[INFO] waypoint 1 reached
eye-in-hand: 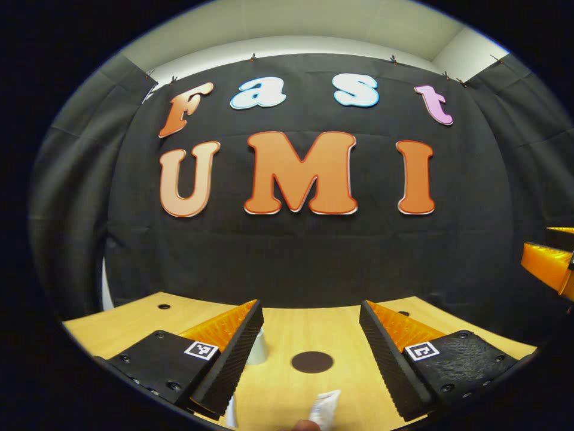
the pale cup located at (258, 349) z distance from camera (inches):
13.2
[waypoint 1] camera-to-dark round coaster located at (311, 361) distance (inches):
12.4
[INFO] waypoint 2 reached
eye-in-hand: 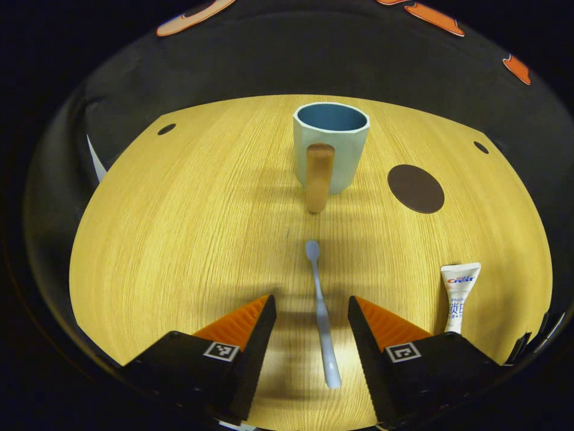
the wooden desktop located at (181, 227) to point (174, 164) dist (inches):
6.2
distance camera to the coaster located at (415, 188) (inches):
8.8
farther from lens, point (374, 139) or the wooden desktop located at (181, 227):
point (374, 139)
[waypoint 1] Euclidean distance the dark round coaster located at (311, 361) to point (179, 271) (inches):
26.8
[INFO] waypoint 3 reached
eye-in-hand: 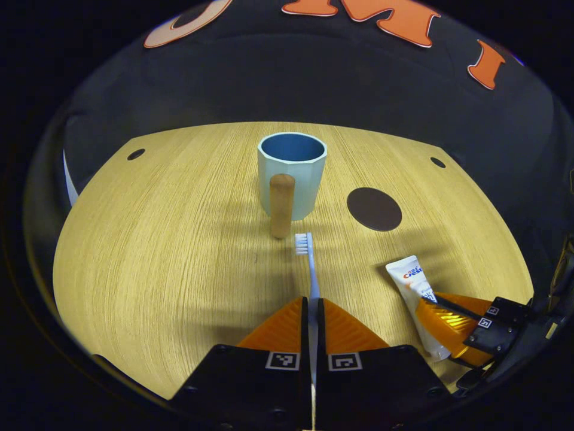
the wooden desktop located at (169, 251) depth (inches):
9.1
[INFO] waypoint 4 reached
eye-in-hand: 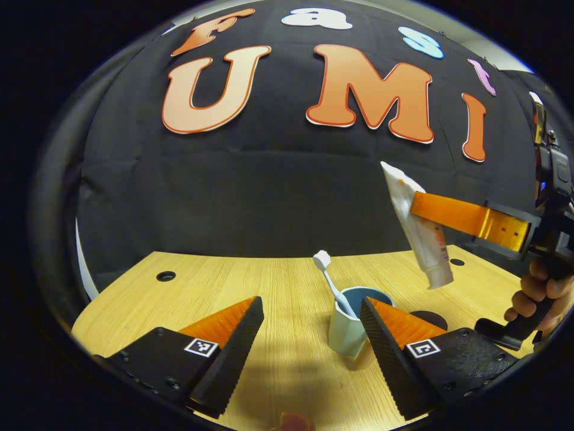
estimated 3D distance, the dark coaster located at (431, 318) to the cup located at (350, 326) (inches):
8.2
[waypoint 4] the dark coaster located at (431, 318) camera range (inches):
9.2
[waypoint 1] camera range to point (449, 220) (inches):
23.3
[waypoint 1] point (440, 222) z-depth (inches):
24.0
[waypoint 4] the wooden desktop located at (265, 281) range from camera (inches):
17.1
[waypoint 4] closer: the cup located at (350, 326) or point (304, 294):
cup located at (350, 326)
